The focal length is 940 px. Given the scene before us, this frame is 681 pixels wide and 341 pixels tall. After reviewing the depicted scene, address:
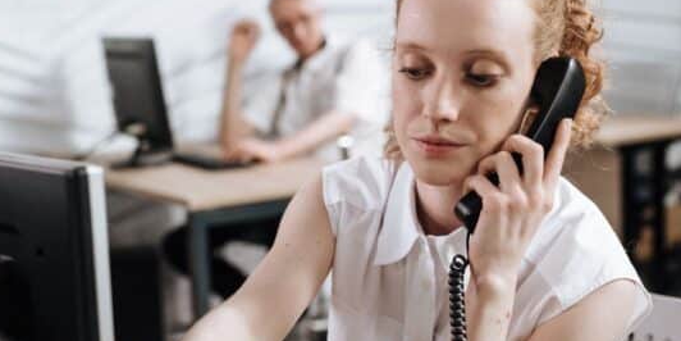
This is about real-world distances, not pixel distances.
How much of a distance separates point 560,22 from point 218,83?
2697 millimetres

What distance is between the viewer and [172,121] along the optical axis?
11.7 ft

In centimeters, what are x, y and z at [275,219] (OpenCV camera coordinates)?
(-19, 15, 276)

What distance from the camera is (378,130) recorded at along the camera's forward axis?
3.09 metres

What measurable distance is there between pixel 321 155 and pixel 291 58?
2.33ft

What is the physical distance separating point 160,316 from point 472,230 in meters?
2.54

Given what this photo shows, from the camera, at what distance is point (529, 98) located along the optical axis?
0.98 m

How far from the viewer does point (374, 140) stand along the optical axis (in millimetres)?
3085

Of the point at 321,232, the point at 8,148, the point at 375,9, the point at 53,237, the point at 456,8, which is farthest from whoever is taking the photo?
the point at 375,9

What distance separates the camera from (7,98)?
3283mm

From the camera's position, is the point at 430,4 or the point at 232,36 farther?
the point at 232,36

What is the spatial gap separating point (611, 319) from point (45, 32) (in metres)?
2.80

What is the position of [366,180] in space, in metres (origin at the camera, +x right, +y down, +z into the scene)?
(0.03, 0.01, 1.14)

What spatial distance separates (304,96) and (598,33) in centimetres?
227

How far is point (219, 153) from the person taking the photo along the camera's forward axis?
3251mm

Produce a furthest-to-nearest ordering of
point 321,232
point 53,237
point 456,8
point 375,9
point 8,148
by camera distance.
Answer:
point 375,9, point 8,148, point 321,232, point 456,8, point 53,237

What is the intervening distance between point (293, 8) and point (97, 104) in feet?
2.68

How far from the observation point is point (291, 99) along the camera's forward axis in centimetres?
337

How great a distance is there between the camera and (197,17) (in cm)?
354

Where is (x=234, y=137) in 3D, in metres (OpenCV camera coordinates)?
(-0.38, -0.12, 3.41)

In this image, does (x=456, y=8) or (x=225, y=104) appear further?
(x=225, y=104)

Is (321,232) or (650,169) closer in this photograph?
(321,232)

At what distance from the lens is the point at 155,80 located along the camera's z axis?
2.81 meters
